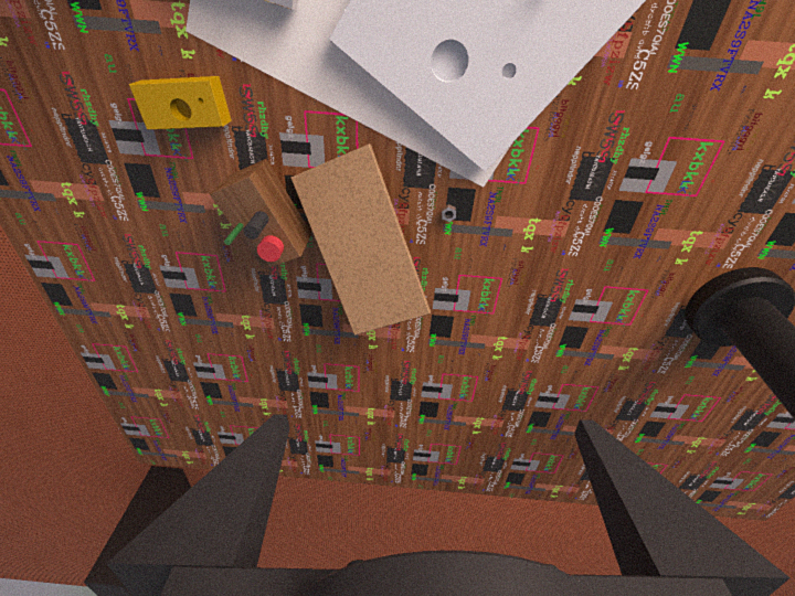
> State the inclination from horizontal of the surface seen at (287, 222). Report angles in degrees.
About 90°.
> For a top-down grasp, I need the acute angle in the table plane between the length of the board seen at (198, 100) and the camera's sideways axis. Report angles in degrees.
About 3°.
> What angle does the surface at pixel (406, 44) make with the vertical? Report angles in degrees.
About 90°.
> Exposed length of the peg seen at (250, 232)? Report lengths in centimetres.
About 3 centimeters.
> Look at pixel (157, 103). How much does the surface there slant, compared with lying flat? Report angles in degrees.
About 0°.
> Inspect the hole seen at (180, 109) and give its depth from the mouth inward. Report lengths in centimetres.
About 1 centimeter.
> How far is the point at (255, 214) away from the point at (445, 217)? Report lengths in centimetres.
About 17 centimeters.
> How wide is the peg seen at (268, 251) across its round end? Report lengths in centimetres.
About 2 centimeters.
